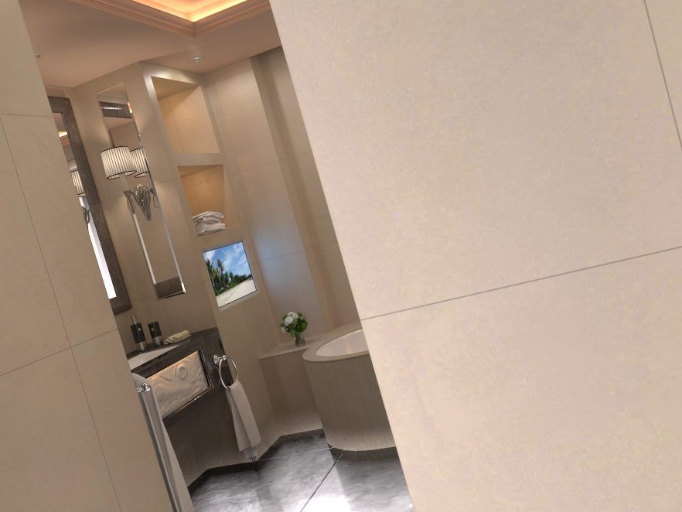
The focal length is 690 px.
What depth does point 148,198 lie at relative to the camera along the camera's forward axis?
4.17 m

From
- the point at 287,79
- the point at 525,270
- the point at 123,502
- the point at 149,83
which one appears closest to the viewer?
the point at 525,270

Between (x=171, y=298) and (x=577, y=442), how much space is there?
362 cm

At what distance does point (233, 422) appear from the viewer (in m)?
3.97

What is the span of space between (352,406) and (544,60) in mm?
3200

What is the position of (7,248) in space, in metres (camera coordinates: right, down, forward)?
(-0.82, -0.02, 1.71)

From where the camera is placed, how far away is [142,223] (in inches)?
166

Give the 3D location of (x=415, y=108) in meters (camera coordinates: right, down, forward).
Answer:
(0.09, -0.19, 0.86)

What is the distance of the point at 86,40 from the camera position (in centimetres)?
348

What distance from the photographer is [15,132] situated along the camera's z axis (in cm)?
182

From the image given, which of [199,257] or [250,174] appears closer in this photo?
[199,257]

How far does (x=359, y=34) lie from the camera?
2.86ft

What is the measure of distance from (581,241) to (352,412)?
314 cm

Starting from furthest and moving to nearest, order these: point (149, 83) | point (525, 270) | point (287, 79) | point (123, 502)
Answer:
1. point (287, 79)
2. point (149, 83)
3. point (123, 502)
4. point (525, 270)

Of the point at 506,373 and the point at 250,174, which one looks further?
the point at 250,174

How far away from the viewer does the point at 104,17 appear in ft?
10.6

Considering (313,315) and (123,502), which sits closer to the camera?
(123,502)

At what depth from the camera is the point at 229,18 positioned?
12.6ft

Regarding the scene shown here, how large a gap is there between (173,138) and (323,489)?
265 centimetres

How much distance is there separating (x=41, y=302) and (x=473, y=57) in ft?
4.47

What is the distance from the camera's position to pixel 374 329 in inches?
36.4

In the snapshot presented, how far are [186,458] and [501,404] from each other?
360cm

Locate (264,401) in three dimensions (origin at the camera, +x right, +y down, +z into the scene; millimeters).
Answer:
(-494, 941, 4478)
